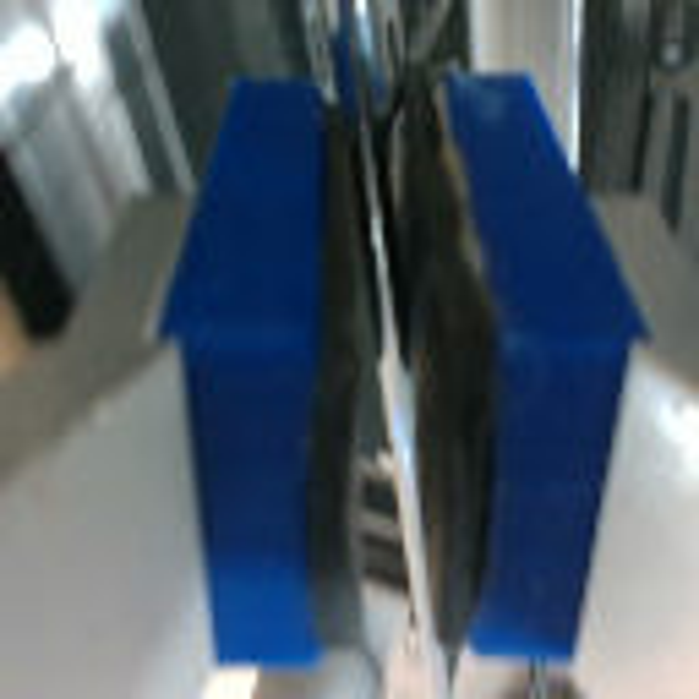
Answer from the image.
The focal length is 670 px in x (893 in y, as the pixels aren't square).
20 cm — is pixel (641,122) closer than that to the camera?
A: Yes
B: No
B
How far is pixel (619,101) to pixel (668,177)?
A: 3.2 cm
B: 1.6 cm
A
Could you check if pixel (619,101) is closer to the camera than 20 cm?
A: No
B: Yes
A
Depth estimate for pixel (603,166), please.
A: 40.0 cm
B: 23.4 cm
B
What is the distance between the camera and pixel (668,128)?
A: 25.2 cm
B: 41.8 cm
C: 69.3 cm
A
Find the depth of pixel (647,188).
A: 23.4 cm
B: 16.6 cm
A
